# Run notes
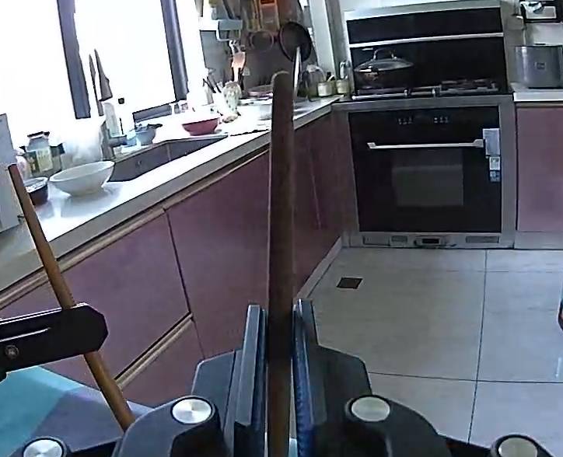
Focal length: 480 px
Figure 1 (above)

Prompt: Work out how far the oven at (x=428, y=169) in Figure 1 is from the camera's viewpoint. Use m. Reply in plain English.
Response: I'd say 2.27 m.

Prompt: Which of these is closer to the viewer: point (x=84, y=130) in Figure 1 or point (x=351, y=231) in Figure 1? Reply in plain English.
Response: Pretty sure it's point (x=84, y=130) in Figure 1.

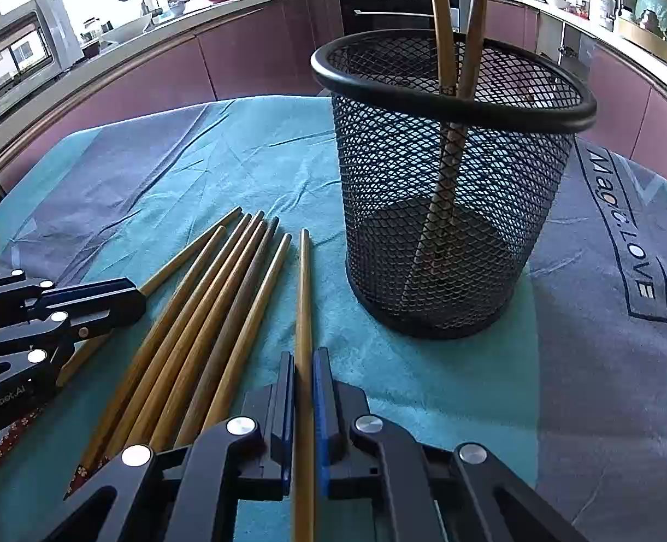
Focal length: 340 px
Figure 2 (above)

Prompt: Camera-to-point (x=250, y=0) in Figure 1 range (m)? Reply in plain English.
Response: 2.58 m.

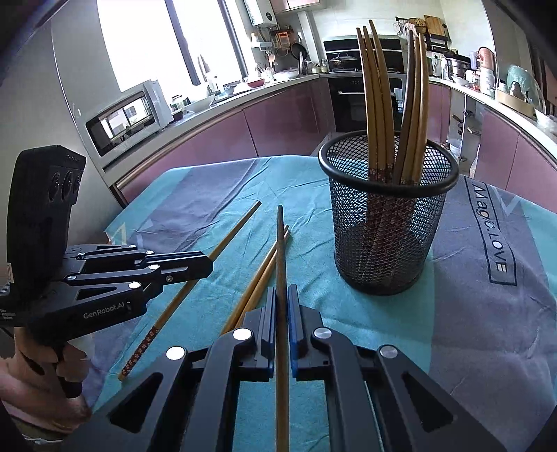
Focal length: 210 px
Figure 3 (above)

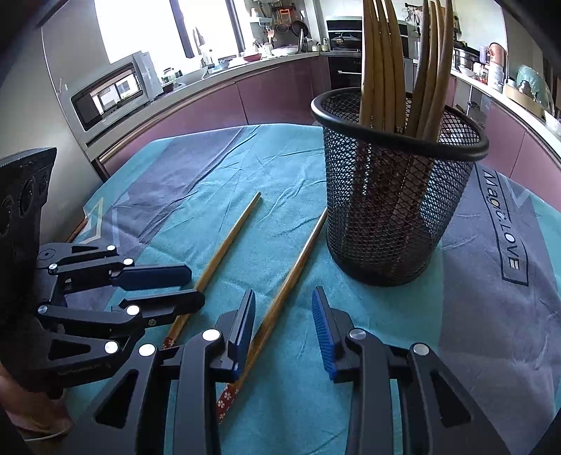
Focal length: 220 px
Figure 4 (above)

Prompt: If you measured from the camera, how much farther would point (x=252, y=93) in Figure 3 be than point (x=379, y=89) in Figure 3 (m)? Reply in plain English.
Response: Looks like 0.83 m.

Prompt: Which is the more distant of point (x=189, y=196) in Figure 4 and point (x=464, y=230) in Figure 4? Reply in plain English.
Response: Point (x=189, y=196) in Figure 4 is more distant.

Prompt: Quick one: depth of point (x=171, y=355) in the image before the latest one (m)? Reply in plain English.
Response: Close to 0.06 m.

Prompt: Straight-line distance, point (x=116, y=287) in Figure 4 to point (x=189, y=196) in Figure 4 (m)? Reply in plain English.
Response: Approximately 0.13 m.

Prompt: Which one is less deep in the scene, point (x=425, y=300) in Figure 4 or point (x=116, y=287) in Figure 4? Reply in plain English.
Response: The nearer one is point (x=425, y=300) in Figure 4.

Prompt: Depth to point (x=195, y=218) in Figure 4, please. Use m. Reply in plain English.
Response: It's roughly 0.20 m from the lens.

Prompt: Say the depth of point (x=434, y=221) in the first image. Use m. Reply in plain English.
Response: That's 2.37 m.

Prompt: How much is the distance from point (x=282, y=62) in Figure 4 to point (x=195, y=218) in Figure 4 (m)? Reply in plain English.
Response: I get 1.48 m.

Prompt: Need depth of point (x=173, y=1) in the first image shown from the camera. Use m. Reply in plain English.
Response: Maybe 2.24 m.

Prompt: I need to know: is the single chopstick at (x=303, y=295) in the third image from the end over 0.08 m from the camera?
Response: yes

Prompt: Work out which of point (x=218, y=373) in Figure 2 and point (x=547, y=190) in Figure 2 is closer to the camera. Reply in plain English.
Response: That would be point (x=547, y=190) in Figure 2.

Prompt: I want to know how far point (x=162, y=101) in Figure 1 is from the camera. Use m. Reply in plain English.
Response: It's roughly 2.30 m from the lens.

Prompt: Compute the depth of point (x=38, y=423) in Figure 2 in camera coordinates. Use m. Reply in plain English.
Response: Approximately 0.11 m.

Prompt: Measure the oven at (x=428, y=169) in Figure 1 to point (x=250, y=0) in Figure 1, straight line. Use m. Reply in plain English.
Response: Close to 1.43 m.

